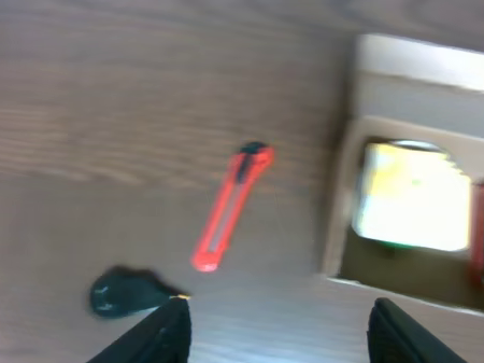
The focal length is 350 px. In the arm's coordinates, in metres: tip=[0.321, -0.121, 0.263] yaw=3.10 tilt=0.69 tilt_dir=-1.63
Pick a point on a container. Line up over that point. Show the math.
Container: at (436, 293)
Spot straight below the gripper: (273, 288)
Gap right in the image ~ 0.165 m
Gap up in the image ~ -0.004 m
Image right, in the arm's axes = (cos(yaw), sin(yaw)) = (cos(3.10), sin(3.10)) = (-0.999, 0.042)
Image up, in the arm's axes = (-sin(yaw), cos(yaw)) = (-0.042, -0.999)
Move = gap right * image right + gap up * image up = 0.165 * (-0.999, 0.042) + (-0.004) * (-0.042, -0.999) = (-0.165, 0.011) m
Goal = tip + move = (0.321, -0.121) + (-0.165, 0.011) = (0.156, -0.110) m
Length of the move = sqrt((-0.165)**2 + 0.011**2) = 0.165 m
Lined up before moving (within 0.02 m)? 0.165 >= 0.02, so no
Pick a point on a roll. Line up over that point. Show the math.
Roll: at (414, 205)
Spot straight below the gripper: (273, 288)
Gap right in the image ~ 0.109 m
Gap up in the image ~ 0.067 m
Image right, in the arm's axes = (cos(yaw), sin(yaw)) = (cos(3.10), sin(3.10)) = (-0.999, 0.042)
Image up, in the arm's axes = (-sin(yaw), cos(yaw)) = (-0.042, -0.999)
Move = gap right * image right + gap up * image up = 0.109 * (-0.999, 0.042) + 0.067 * (-0.042, -0.999) = (-0.112, -0.062) m
Goal = tip + move = (0.321, -0.121) + (-0.112, -0.062) = (0.209, -0.183) m
Length of the move = sqrt((-0.112)**2 + (-0.062)**2) = 0.128 m
Lined up before moving (within 0.02 m)? 0.128 >= 0.02, so no
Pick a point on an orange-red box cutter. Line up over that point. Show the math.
Orange-red box cutter: at (232, 208)
Spot straight below the gripper: (273, 288)
Gap right in the image ~ -0.046 m
Gap up in the image ~ 0.084 m
Image right, in the arm's axes = (cos(yaw), sin(yaw)) = (cos(3.10), sin(3.10)) = (-0.999, 0.042)
Image up, in the arm's axes = (-sin(yaw), cos(yaw)) = (-0.042, -0.999)
Move = gap right * image right + gap up * image up = -0.046 * (-0.999, 0.042) + 0.084 * (-0.042, -0.999) = (0.042, -0.086) m
Goal = tip + move = (0.321, -0.121) + (0.042, -0.086) = (0.363, -0.207) m
Length of the move = sqrt(0.042**2 + (-0.086)**2) = 0.096 m
Lined up before moving (within 0.02 m)? 0.096 >= 0.02, so no
